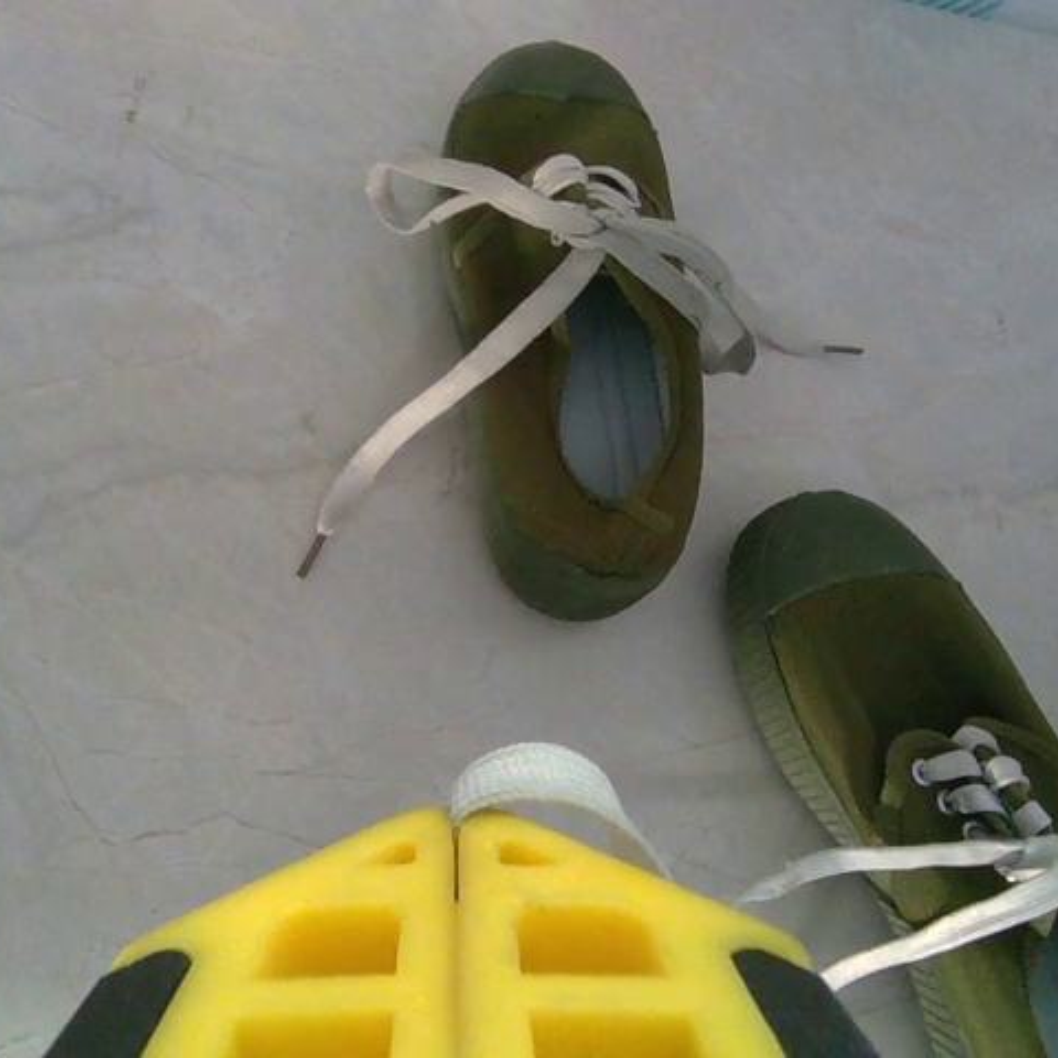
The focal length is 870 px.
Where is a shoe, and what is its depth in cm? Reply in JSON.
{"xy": [902, 726], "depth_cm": 29.0}
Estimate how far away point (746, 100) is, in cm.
45.8
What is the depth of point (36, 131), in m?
0.344
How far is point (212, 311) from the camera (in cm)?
33.3
